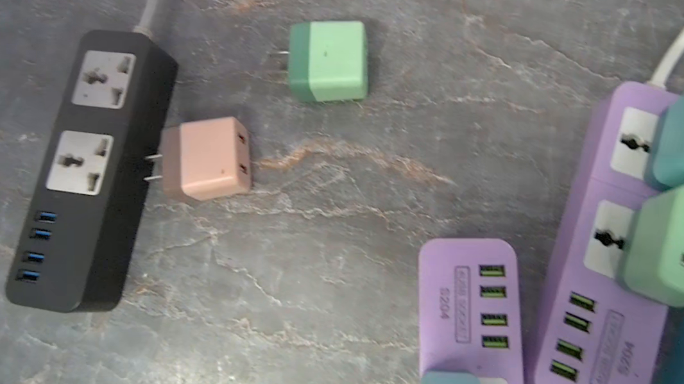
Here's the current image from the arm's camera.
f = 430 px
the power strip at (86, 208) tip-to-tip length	6.2 inches
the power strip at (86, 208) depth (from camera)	9.8 inches
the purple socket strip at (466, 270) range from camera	8.6 inches
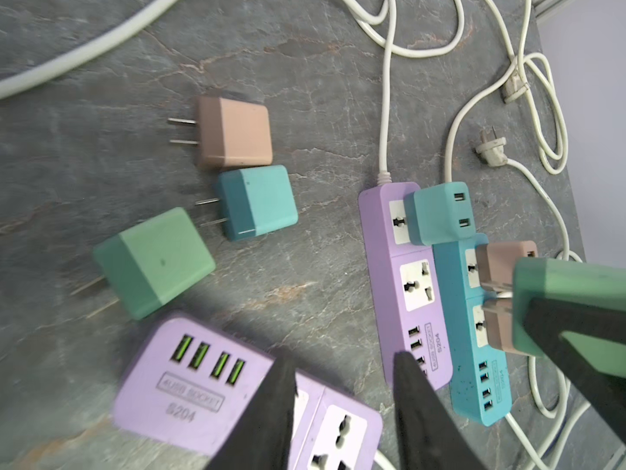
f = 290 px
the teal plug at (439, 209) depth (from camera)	8.6 inches
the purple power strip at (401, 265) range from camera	9.4 inches
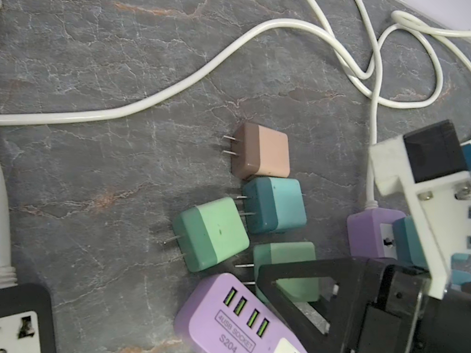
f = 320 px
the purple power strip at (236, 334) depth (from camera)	8.4 inches
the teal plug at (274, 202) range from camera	10.2 inches
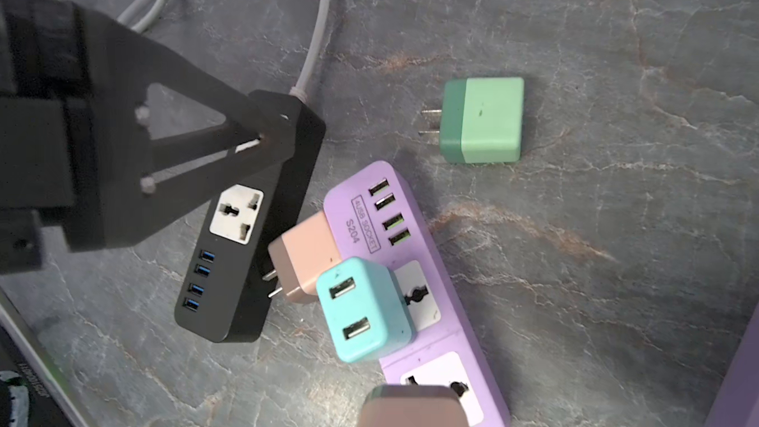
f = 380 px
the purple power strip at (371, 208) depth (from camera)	8.7 inches
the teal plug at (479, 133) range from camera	8.4 inches
